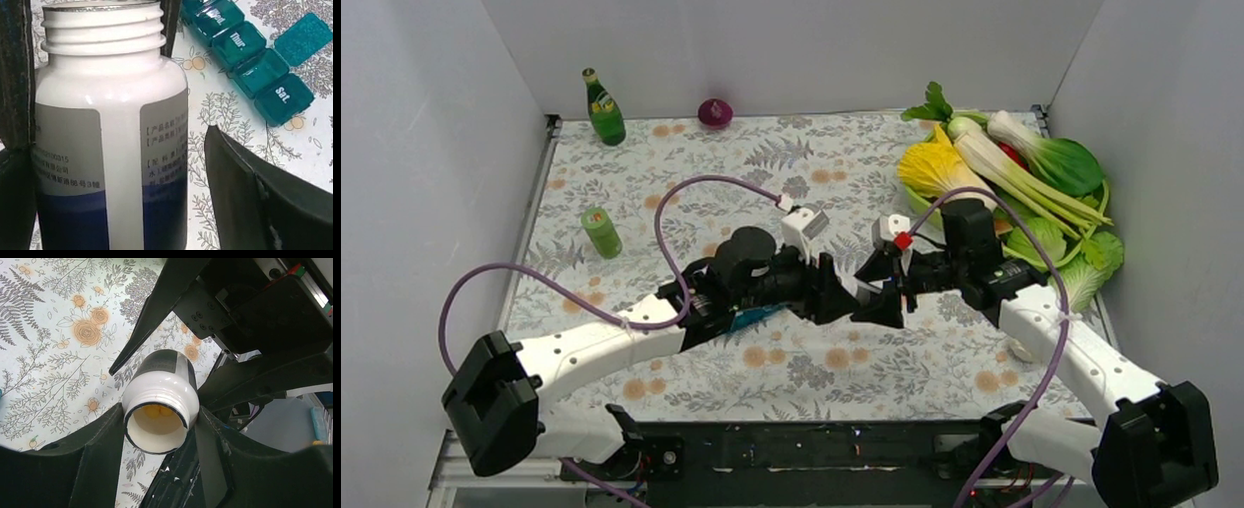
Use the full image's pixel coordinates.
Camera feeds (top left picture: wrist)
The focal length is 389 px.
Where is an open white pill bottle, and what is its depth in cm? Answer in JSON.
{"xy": [109, 173], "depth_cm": 10.4}
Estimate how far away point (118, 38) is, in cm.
10.2
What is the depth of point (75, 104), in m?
0.10
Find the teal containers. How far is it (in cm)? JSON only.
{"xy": [239, 40], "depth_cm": 31.9}
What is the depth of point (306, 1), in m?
0.35
